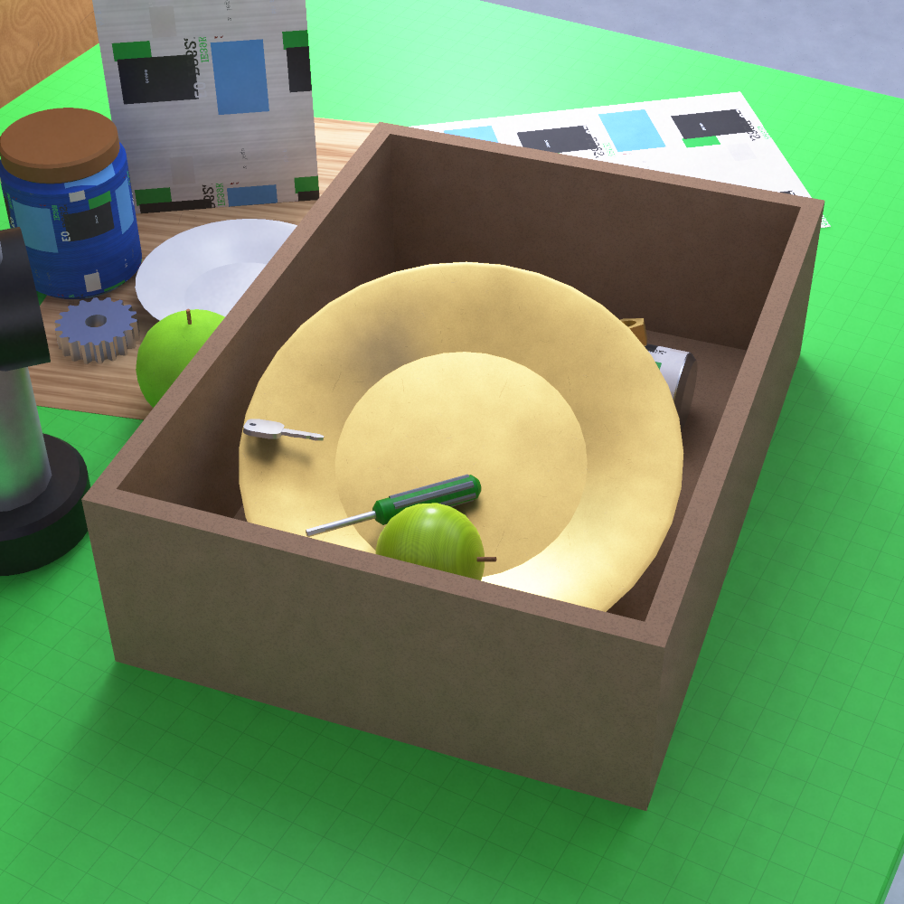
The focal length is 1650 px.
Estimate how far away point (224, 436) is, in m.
0.950
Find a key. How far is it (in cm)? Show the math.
Location: (275, 430)
Opposite edges: (244, 425), (323, 438)
Span in the image = √((323 − 244)² + (438 − 425)²) = 80 px
Physical span ≈ 4.4 cm
Depth = focal length × physical span ÷ span in the image = 1650 × 4.4 ÷ 80 = 90.8 cm
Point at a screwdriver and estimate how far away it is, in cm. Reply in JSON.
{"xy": [403, 500], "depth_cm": 89.4}
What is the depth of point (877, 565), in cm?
95.9
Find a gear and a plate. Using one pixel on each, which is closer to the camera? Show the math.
Gear: at (97, 330), depth ≈ 111.2 cm
Plate: at (482, 411), depth ≈ 94.1 cm
Depths: 94.1 < 111.2
Closer: plate
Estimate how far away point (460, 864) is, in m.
0.805
